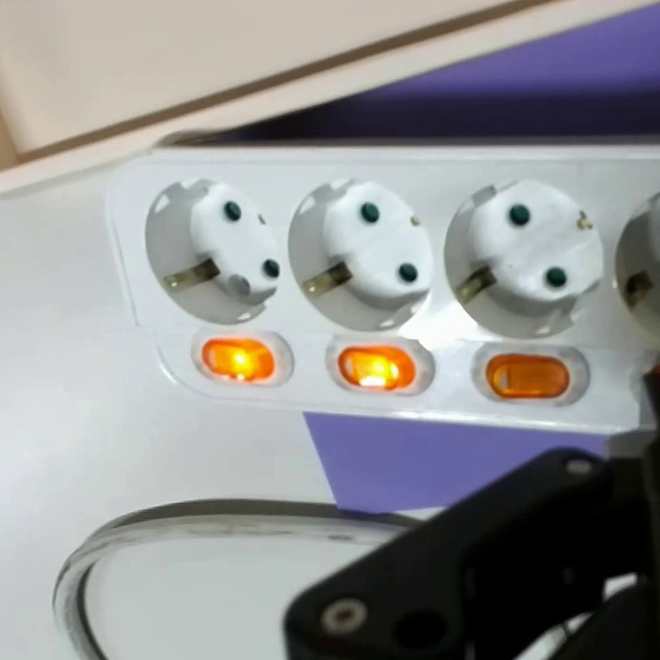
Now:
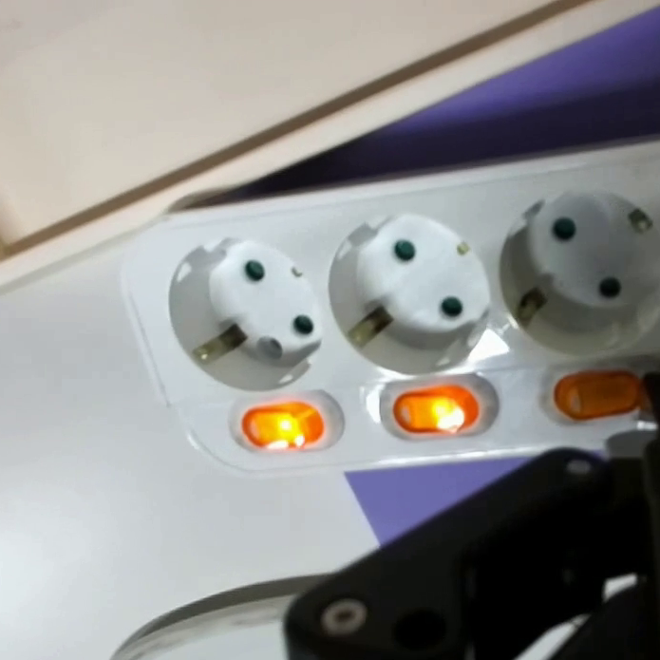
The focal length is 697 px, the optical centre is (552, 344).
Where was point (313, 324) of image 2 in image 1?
[279, 269]
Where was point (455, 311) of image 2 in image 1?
[411, 277]
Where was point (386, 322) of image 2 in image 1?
[346, 278]
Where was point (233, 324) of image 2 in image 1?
[208, 258]
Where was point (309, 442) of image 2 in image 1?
[260, 377]
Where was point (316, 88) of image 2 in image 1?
[312, 45]
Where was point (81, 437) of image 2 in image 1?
[73, 339]
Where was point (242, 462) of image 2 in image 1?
[200, 387]
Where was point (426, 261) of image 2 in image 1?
[388, 226]
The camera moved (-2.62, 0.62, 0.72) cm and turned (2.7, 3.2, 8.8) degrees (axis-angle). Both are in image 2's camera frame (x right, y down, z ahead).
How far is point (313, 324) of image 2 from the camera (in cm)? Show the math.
Same point in image 1: (279, 269)
Lens distortion: small
Without the rotation = (279, 269) rotated by (-2.7, -3.2, -8.8) degrees = (228, 347)
Parallax in x = 228 - 313 = -85 px
Pixels from centre = 228 - 552 = -324 px
Depth = (focal length * move right - pixels from centre * move ahead) / parallax = (697 * (-2.62) - (-324) * 0.72) / (-85) = (-1826.14 - (-233.28)) / (-85) = -1592.86 / (-85) = 18.7 cm
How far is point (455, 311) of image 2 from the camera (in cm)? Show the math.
Same point in image 1: (411, 277)
Lens distortion: small
Without the rotation = (411, 277) rotated by (-2.7, -3.2, -8.8) degrees = (364, 335)
Parallax in x = 364 - 455 = -91 px
Pixels from centre = 364 - 552 = -188 px
Depth = (focal length * move right - pixels from centre * move ahead) / parallax = (697 * (-2.62) - (-188) * 0.72) / (-91) = (-1826.14 - (-135.36)) / (-91) = -1690.78 / (-91) = 18.6 cm
